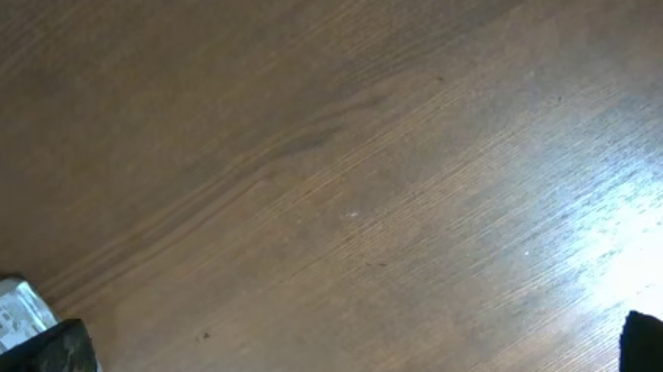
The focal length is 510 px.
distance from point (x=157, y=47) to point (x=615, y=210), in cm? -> 36.3 centimeters
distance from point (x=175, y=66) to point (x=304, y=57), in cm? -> 9.4 centimeters
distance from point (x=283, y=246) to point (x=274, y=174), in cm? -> 5.7 centimeters
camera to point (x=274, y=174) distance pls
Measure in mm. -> 383 millimeters
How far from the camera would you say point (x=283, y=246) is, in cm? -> 39.4 centimeters
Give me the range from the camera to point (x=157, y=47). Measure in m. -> 0.365 meters
